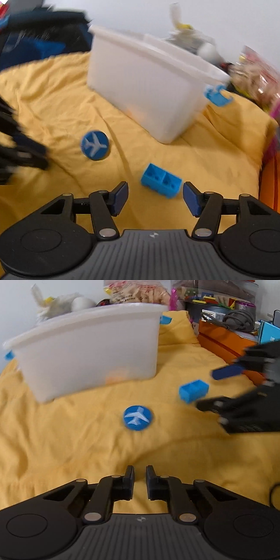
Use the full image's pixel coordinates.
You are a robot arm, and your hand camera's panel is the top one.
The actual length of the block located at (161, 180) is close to 5.0 centimeters.
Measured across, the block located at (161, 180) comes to 3.0 centimeters.
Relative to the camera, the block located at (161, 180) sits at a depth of 20.2 centimeters.
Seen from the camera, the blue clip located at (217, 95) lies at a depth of 22.6 centimeters.
